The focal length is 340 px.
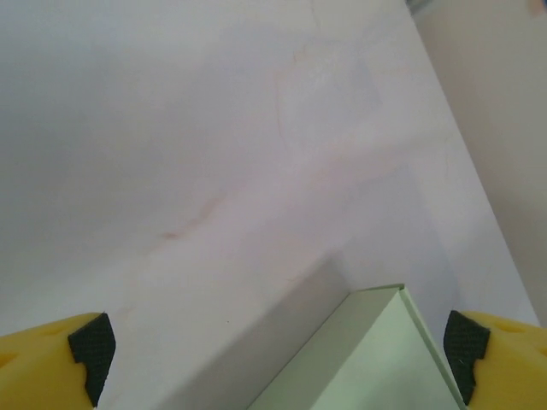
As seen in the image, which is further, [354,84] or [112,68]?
[354,84]

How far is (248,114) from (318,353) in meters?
0.154

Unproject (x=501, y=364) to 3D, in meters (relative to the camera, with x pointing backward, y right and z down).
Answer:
(-0.072, 0.049, 0.035)

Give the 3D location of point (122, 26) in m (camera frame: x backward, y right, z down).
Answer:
(-0.185, -0.084, -0.099)

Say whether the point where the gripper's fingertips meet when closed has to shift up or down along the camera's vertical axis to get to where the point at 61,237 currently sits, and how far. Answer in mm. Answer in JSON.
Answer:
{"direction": "up", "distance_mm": 21}

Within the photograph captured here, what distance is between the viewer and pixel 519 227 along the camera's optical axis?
0.501 meters

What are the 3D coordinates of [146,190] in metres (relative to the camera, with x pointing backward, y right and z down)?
(-0.168, -0.064, -0.007)

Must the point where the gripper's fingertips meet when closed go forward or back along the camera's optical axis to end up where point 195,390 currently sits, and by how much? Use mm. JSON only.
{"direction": "forward", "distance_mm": 62}

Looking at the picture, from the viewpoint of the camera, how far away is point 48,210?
5.49 inches

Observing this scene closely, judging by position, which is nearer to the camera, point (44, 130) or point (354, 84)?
point (44, 130)

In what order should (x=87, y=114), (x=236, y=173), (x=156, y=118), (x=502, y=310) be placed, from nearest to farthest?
(x=87, y=114) → (x=156, y=118) → (x=236, y=173) → (x=502, y=310)

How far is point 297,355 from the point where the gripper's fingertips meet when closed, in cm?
11.5

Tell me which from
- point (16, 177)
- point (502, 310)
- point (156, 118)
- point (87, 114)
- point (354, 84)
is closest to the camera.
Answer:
point (16, 177)

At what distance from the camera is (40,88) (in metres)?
0.150

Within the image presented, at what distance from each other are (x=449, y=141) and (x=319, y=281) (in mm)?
315

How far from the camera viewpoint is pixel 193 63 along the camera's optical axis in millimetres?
208

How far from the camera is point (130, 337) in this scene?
0.145 metres

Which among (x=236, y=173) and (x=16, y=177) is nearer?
(x=16, y=177)

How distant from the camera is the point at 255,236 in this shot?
0.202 meters

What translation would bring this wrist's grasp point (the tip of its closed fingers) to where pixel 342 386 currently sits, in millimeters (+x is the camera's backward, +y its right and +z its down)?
(-64, 31, 51)

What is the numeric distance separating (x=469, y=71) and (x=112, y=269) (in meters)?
0.554

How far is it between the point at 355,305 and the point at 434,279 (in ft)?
0.458

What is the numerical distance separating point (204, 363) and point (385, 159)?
0.241 meters

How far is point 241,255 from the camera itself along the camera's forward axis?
192mm

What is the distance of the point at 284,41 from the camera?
0.893 feet

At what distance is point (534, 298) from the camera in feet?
1.669
